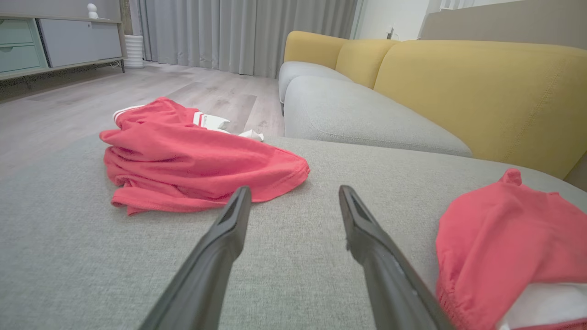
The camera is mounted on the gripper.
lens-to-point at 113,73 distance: 231 cm
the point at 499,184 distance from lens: 27 cm
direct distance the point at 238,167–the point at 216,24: 370 cm
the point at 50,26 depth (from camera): 144 cm
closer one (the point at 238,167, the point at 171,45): the point at 238,167
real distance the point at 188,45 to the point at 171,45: 24 cm
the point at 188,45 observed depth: 321 cm
